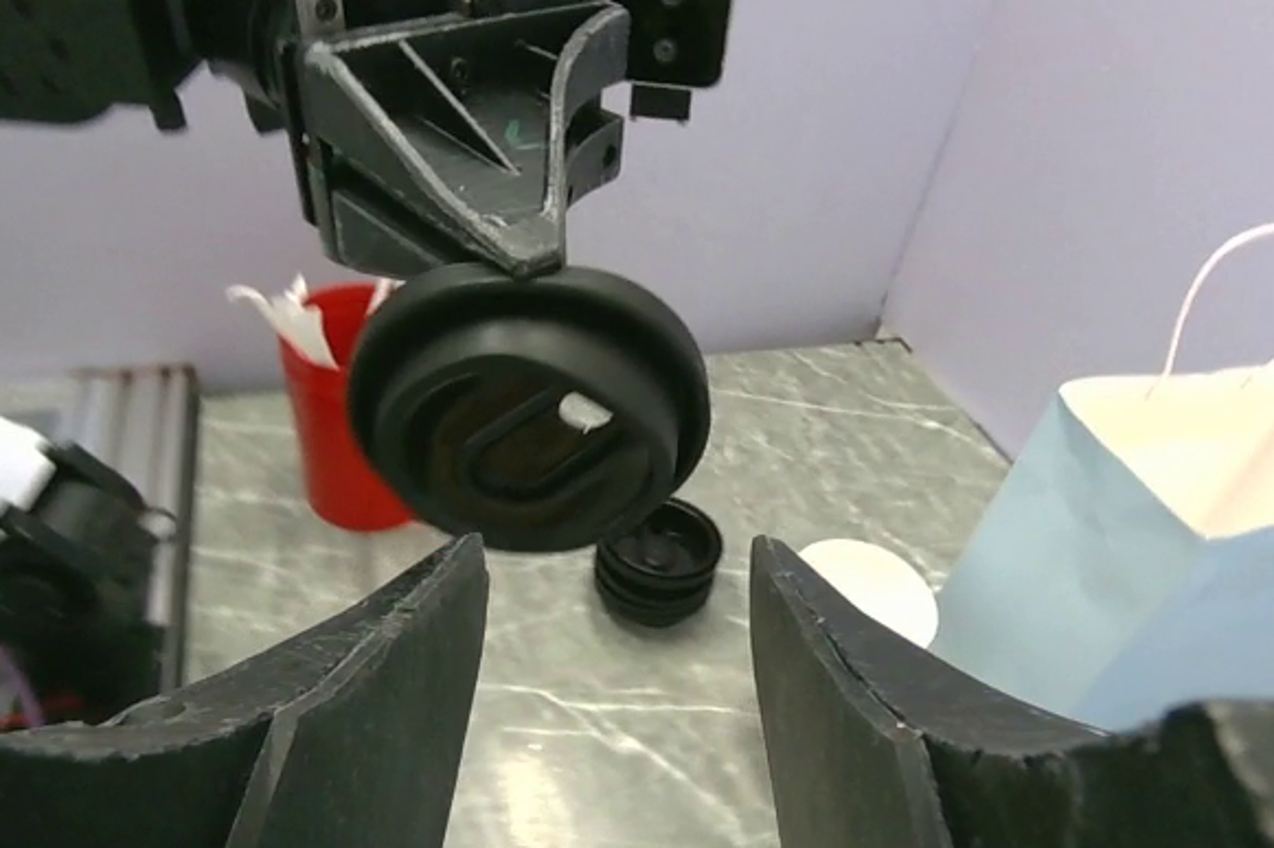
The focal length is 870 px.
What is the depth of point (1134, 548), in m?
0.402
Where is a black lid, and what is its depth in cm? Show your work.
Pixel: (654, 575)
Edge pixels: (605, 605), (717, 533)
Size in pixels = √((717 - 605)² + (605 - 533)²) = 133 px
Real size ≈ 9.5 cm
Distance = focal length · real size / size in pixels = 870 · 9.5 / 133 = 62.1 cm
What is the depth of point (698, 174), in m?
0.797
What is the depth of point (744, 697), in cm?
59.0
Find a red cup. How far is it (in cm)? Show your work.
Pixel: (347, 494)
Edge pixels: (322, 290), (362, 530)
Size in pixels = √((362 - 322)² + (530 - 290)²) = 243 px
Real size ≈ 17.8 cm
Distance = focal length · real size / size in pixels = 870 · 17.8 / 243 = 63.7 cm
